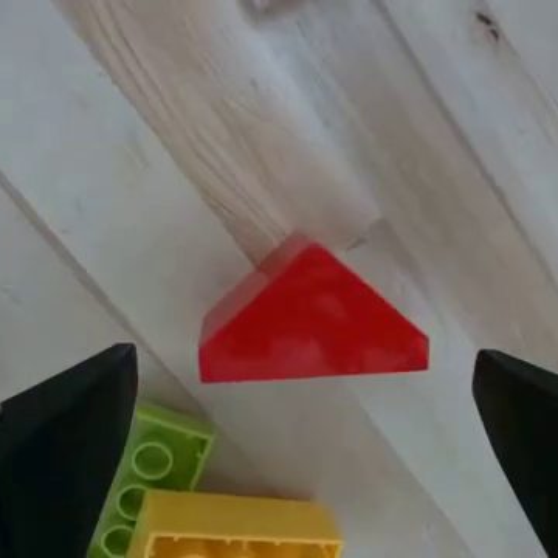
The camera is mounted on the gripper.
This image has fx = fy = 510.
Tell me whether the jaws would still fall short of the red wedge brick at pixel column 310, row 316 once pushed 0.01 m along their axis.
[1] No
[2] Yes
[2]
